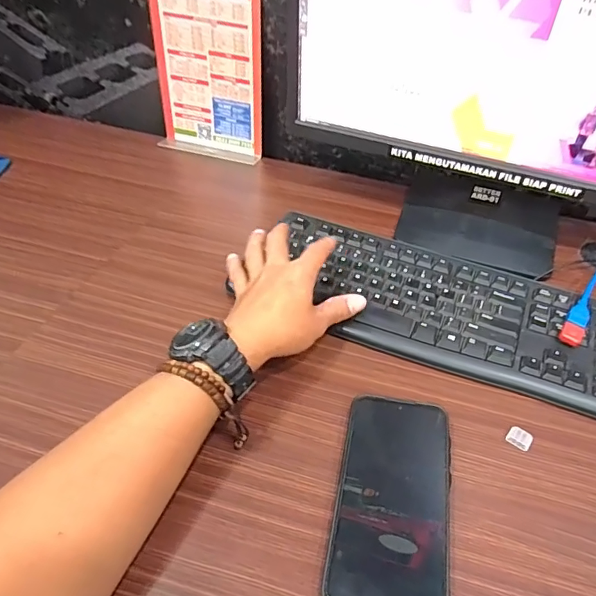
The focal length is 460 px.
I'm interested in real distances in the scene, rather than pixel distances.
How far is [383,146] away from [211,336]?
35.2 cm

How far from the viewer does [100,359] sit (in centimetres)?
42.6

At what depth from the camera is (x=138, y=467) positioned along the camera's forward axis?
0.280 metres

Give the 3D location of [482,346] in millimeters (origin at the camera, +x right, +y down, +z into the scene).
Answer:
(171, 46, 406)

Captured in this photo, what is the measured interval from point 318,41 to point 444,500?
0.471 meters

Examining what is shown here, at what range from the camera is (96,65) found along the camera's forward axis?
75.2cm

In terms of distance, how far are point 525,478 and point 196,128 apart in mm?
637

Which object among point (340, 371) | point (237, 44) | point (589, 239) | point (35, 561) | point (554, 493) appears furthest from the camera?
point (237, 44)

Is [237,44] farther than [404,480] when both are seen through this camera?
Yes

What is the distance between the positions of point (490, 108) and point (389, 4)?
0.465 ft

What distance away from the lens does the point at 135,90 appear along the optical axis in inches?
29.77

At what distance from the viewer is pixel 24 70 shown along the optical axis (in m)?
0.803

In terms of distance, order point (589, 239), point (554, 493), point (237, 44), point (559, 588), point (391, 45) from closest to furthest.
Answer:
point (559, 588)
point (554, 493)
point (391, 45)
point (589, 239)
point (237, 44)

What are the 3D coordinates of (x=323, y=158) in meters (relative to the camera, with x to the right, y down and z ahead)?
(0.043, -0.203, 0.715)

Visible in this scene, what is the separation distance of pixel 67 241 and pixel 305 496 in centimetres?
40.1

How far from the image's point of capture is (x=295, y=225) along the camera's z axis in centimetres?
54.3

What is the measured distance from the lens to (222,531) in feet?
1.008

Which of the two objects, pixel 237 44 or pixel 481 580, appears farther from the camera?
pixel 237 44

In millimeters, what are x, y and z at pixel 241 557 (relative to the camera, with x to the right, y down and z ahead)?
(-37, 173, 295)

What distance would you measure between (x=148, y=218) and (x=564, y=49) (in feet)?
1.565

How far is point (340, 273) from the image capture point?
481 mm

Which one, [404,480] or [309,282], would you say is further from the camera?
[309,282]

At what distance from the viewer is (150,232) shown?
1.881 feet
